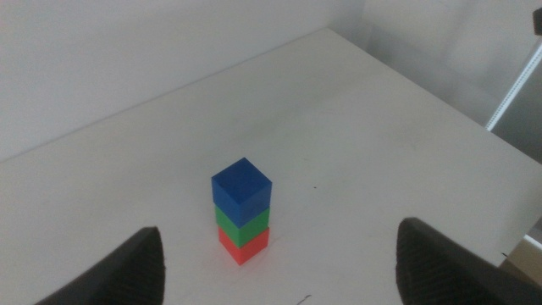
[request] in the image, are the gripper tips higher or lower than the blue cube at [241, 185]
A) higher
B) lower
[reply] B)
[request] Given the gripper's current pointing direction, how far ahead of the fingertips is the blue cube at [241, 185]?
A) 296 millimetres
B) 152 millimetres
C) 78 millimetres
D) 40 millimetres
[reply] A)
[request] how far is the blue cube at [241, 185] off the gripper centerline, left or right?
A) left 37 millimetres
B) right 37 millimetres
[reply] A)
